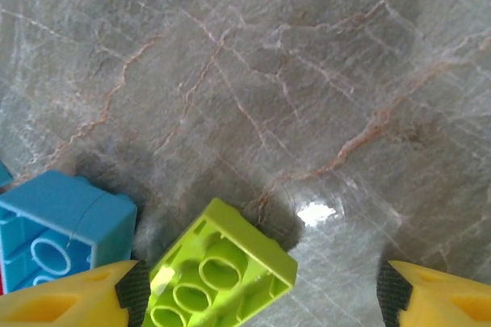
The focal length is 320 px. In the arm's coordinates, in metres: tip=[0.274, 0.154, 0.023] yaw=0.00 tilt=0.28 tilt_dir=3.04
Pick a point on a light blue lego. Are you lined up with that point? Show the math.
Light blue lego: pixel (63, 227)
Going straight down, the gripper lands at: (263, 275)
Offset right in the picture ≈ -0.052 m
Offset up in the picture ≈ 0.018 m
Picture right, in the arm's axes = (cos(yaw), sin(yaw)) = (cos(0.00), sin(0.00)) = (1.000, 0.000)
Picture up, in the arm's axes = (-sin(yaw), cos(yaw)) = (0.000, 1.000)
Move = offset right · picture right + offset up · picture up = -0.052 · (1.000, 0.000) + 0.018 · (0.000, 1.000) = (-0.052, 0.018) m
New position = tip + move = (0.274, 0.154) + (-0.052, 0.018) = (0.222, 0.172) m
Length of the move = √((-0.052)² + 0.018²) = 0.055 m
Lined up (within 0.02 m)? 0.055 ≥ 0.02, so no
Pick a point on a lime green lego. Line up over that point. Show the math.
Lime green lego: pixel (223, 272)
Going straight down, the gripper lands at: (263, 275)
Offset right in the picture ≈ -0.011 m
Offset up in the picture ≈ 0.000 m
Picture right, in the arm's axes = (cos(yaw), sin(yaw)) = (cos(0.00), sin(0.00)) = (1.000, 0.000)
Picture up, in the arm's axes = (-sin(yaw), cos(yaw)) = (0.000, 1.000)
Move = offset right · picture right + offset up · picture up = -0.011 · (1.000, 0.000) + 0.000 · (0.000, 1.000) = (-0.011, 0.000) m
New position = tip + move = (0.274, 0.154) + (-0.011, 0.000) = (0.263, 0.154) m
Length of the move = √((-0.011)² + 0.000²) = 0.011 m
Lined up before moving (within 0.02 m)? 0.011 < 0.02, so yes
